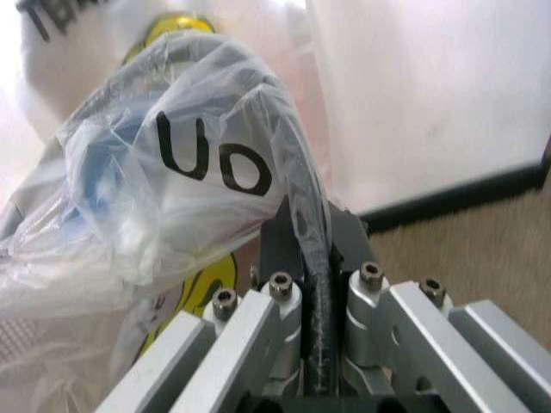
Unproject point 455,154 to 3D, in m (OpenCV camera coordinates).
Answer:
(0.297, -0.067, 0.450)

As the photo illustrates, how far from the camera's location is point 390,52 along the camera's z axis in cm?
35.7

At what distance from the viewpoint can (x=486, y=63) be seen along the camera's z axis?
36.7 centimetres

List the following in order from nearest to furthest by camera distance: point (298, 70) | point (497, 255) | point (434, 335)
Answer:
point (434, 335), point (298, 70), point (497, 255)

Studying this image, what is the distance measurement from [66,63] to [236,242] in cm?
29.2

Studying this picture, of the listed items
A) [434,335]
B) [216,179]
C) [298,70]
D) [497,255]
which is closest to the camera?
[434,335]

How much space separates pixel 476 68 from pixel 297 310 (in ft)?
1.396

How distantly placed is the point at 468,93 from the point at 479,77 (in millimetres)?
19

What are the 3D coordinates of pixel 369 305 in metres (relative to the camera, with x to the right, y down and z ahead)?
(0.029, 0.022, 0.083)

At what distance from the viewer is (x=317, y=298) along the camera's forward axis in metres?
0.094

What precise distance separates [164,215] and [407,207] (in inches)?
18.79

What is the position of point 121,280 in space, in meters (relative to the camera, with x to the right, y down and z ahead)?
(-0.082, 0.029, 0.151)

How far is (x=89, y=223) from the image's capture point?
0.483ft

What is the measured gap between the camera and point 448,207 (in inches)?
20.01

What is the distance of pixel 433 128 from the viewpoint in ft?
1.381

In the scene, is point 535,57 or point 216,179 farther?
point 535,57

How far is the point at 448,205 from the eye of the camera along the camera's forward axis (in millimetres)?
505

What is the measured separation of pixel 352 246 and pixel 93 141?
12.9cm

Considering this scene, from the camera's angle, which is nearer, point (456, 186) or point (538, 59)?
point (538, 59)

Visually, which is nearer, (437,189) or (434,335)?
(434,335)

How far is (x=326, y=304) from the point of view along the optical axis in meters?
0.093

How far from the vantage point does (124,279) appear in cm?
15.0

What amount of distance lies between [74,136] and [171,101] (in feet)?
0.203
